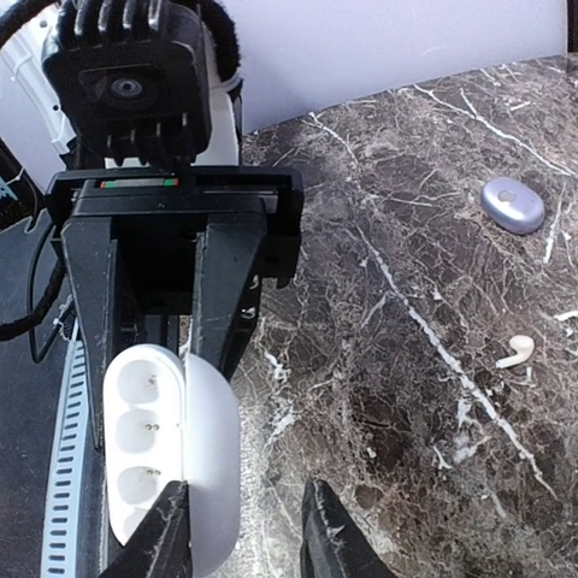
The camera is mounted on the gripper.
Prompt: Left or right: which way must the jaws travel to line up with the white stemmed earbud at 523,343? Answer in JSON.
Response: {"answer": "right"}

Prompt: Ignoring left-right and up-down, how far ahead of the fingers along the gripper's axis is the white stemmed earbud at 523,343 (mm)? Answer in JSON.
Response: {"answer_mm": 139}

